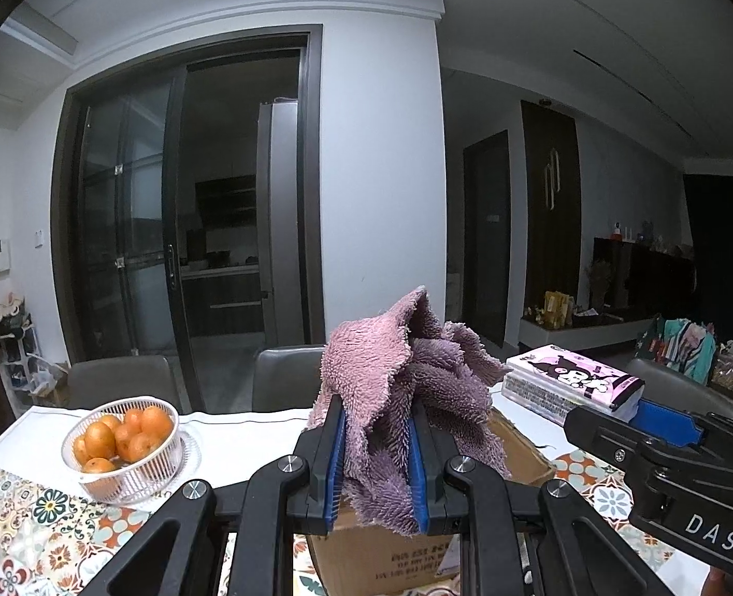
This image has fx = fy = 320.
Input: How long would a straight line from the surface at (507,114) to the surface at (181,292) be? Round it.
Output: Approximately 2.9 m
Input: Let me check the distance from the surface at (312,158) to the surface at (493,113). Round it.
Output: Approximately 2.3 m
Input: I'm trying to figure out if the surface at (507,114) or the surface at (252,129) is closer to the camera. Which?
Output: The surface at (507,114)
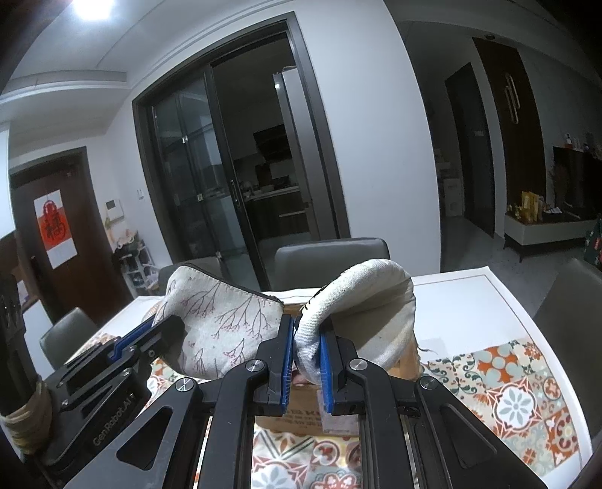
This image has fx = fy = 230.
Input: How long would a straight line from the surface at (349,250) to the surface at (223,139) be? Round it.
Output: Approximately 1.3 m
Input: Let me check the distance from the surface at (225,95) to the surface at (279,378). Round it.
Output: Approximately 3.5 m
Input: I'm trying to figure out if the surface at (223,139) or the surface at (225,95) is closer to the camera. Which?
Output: The surface at (223,139)
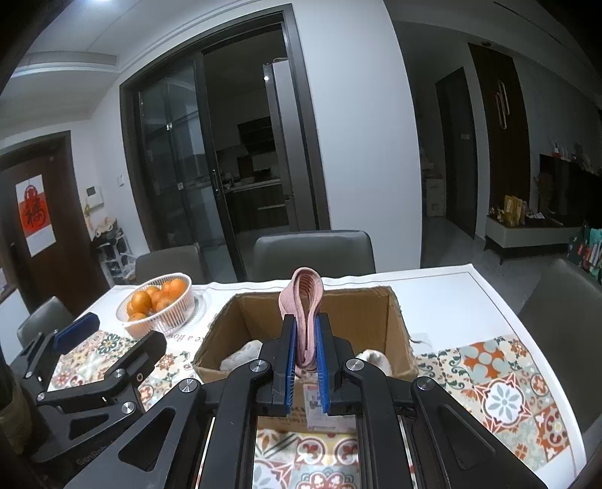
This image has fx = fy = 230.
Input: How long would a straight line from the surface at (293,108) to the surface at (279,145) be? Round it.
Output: Approximately 0.3 m
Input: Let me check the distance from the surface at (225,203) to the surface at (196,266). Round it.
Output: Approximately 0.9 m
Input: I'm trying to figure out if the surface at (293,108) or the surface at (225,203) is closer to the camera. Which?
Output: The surface at (293,108)
